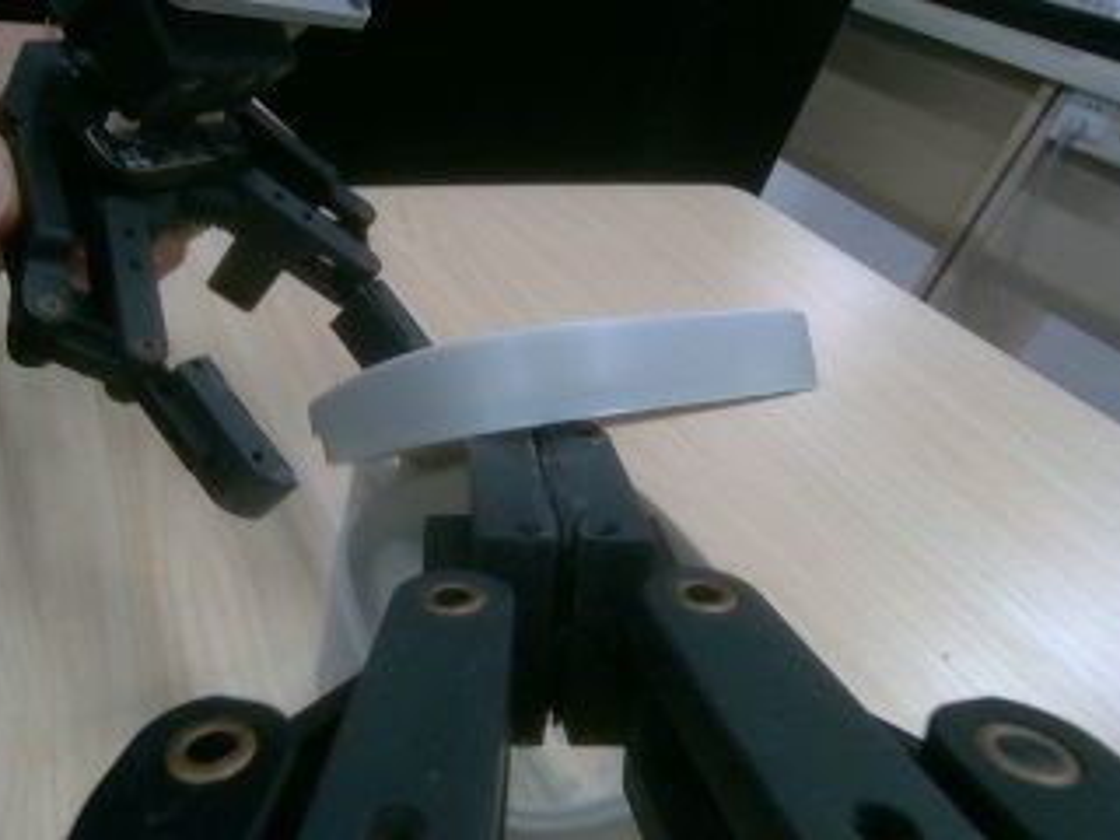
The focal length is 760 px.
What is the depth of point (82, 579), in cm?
24.2
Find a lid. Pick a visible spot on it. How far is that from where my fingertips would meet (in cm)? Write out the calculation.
Where the fingertips would meet: pixel (520, 464), depth ≈ 11.2 cm
Lid: pixel (579, 376), depth ≈ 9.5 cm
Forward = object depth - fingertip depth = 9.5 - 11.2 = -1.7 cm
Right of the fingertips ≈ 0.6 cm
Down from the fingertips ≈ -1.2 cm
Total distance = √(forward² + right² + down²) = √((-1.7)² + 0.6² + (-1.2)²) = 2.2 cm
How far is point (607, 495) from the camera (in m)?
0.09
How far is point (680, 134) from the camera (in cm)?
110.6
